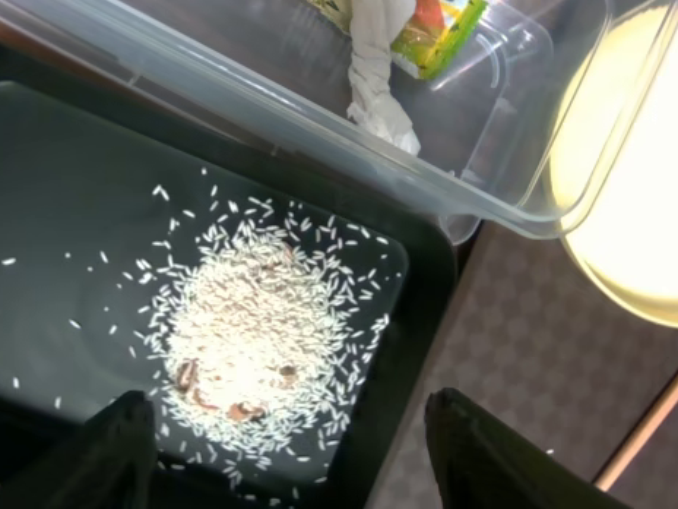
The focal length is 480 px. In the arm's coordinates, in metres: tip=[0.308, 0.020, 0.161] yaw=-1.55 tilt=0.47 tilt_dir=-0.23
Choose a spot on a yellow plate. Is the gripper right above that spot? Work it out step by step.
Yellow plate: at (658, 244)
Spot straight below the gripper: (246, 307)
Gap right in the picture ~ 0.249 m
Gap up in the picture ~ 0.038 m
Picture right, in the arm's axes = (cos(yaw), sin(yaw)) = (cos(-1.55), sin(-1.55)) = (0.021, -1.000)
Picture up, in the arm's axes = (-sin(yaw), cos(yaw)) = (1.000, 0.021)
Move = gap right * picture right + gap up * picture up = 0.249 * (0.021, -1.000) + 0.038 * (1.000, 0.021) = (0.043, -0.248) m
Target = tip + move = (0.308, 0.020) + (0.043, -0.248) = (0.351, -0.228) m
Length of the move = sqrt(0.043**2 + (-0.248)**2) = 0.252 m
Lined up (within 0.02 m)? 0.252 >= 0.02, so no
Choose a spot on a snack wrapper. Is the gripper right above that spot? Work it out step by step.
Snack wrapper: at (427, 43)
Spot straight below the gripper: (246, 307)
Gap right in the picture ~ 0.095 m
Gap up in the picture ~ 0.145 m
Picture right, in the arm's axes = (cos(yaw), sin(yaw)) = (cos(-1.55), sin(-1.55)) = (0.021, -1.000)
Picture up, in the arm's axes = (-sin(yaw), cos(yaw)) = (1.000, 0.021)
Move = gap right * picture right + gap up * picture up = 0.095 * (0.021, -1.000) + 0.145 * (1.000, 0.021) = (0.147, -0.092) m
Target = tip + move = (0.308, 0.020) + (0.147, -0.092) = (0.455, -0.072) m
Length of the move = sqrt(0.147**2 + (-0.092)**2) = 0.173 m
Lined up (within 0.02 m)? 0.173 >= 0.02, so no
